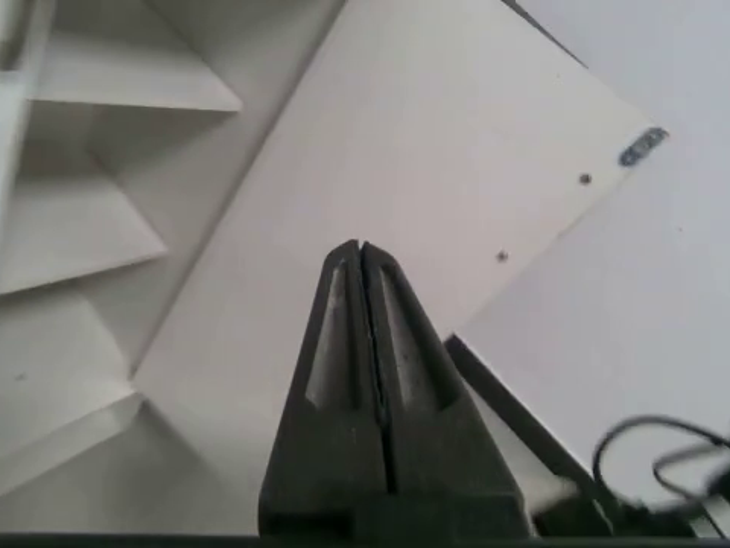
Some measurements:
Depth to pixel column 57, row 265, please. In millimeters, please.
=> 313 millimeters
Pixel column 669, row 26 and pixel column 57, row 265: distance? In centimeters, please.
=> 129.0 centimeters
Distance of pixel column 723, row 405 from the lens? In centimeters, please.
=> 130.8 centimeters
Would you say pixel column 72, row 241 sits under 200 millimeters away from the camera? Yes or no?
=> no
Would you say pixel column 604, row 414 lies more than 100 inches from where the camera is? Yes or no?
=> no
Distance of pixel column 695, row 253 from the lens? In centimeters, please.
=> 121.7 centimeters
